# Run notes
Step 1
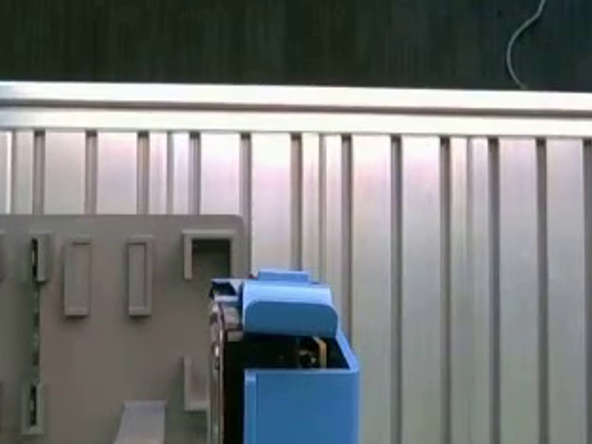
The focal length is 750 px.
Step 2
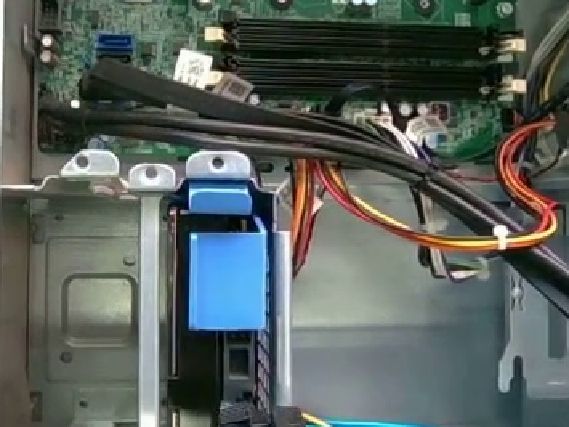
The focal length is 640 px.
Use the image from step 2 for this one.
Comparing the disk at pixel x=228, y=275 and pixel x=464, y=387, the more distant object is pixel x=464, y=387.
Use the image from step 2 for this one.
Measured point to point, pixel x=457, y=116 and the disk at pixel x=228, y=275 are 0.205 metres apart.
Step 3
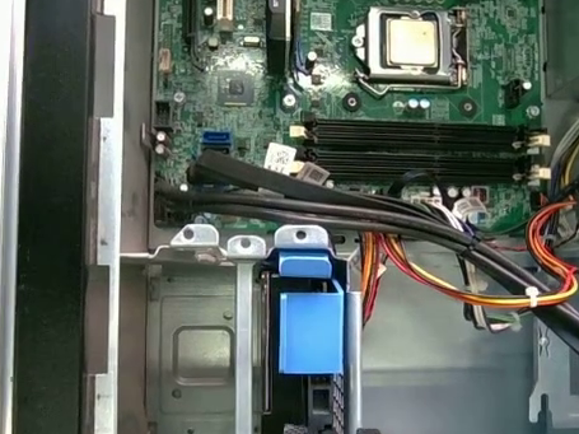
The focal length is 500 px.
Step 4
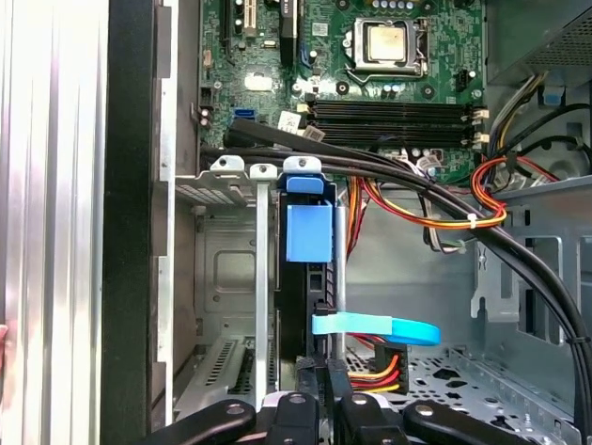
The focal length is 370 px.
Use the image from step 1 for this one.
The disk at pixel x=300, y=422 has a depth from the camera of 0.123 metres.
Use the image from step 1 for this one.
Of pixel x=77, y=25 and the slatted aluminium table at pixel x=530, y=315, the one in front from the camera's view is the slatted aluminium table at pixel x=530, y=315.
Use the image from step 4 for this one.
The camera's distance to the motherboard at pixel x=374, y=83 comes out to 0.318 metres.
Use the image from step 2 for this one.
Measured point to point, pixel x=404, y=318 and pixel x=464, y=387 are 0.049 metres apart.
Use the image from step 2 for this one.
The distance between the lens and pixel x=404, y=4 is 0.326 metres.
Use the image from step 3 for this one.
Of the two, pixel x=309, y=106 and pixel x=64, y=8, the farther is pixel x=309, y=106.
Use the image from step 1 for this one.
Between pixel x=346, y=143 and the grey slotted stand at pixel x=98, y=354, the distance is 0.252 metres.
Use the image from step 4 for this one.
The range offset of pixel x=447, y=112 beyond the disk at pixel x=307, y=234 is 0.147 metres.
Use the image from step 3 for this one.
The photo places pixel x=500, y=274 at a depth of 0.241 metres.
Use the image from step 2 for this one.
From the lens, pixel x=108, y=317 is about 0.312 metres away.
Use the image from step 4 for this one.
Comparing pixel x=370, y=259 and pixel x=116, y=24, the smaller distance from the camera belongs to pixel x=116, y=24.
